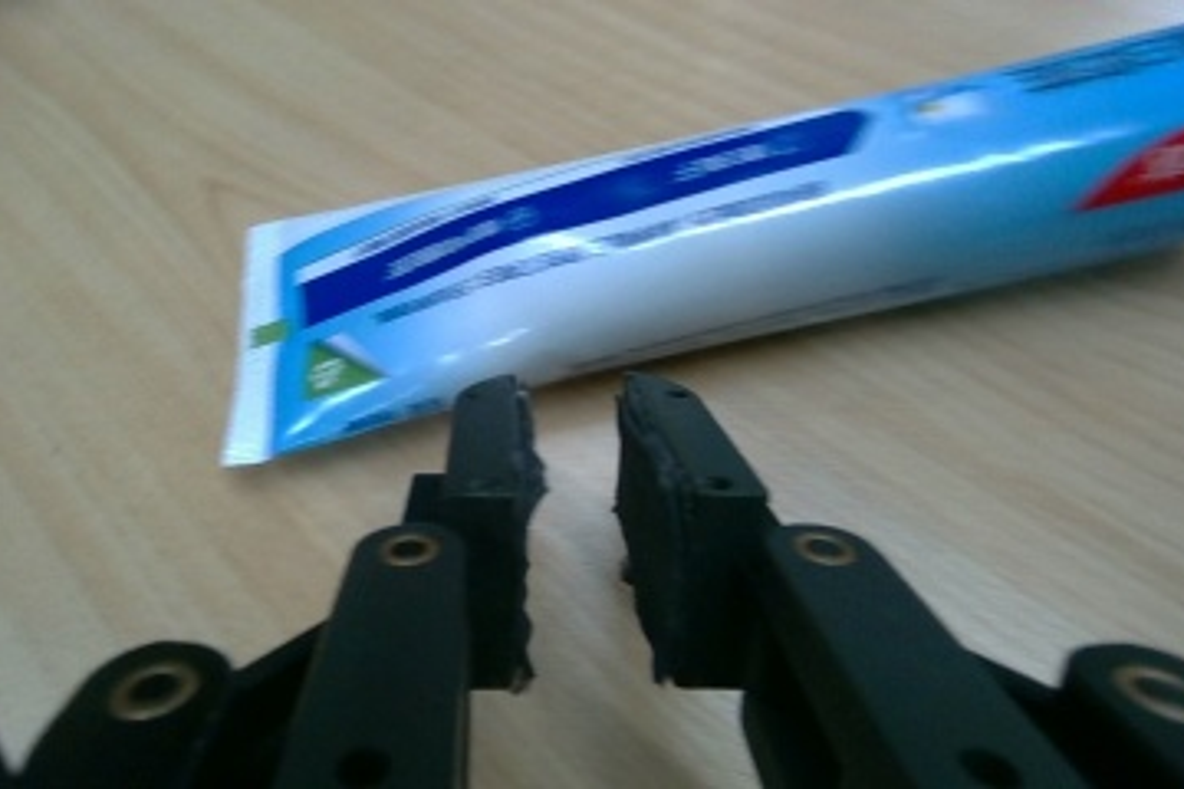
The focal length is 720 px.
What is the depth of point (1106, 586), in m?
0.114
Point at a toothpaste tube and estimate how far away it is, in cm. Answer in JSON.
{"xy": [1011, 172], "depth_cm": 11.5}
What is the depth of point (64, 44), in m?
0.222
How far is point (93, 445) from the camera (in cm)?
15.1
